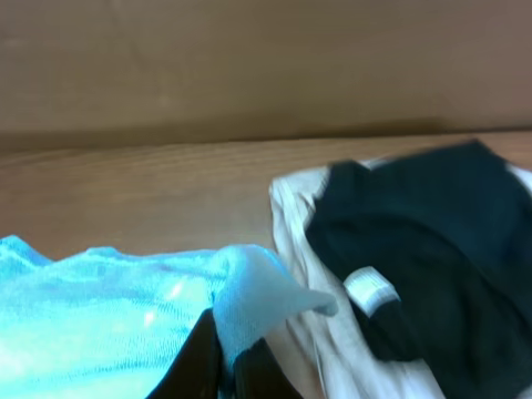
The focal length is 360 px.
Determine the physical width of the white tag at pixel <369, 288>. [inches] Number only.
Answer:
1.3
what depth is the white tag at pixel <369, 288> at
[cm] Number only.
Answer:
28.3
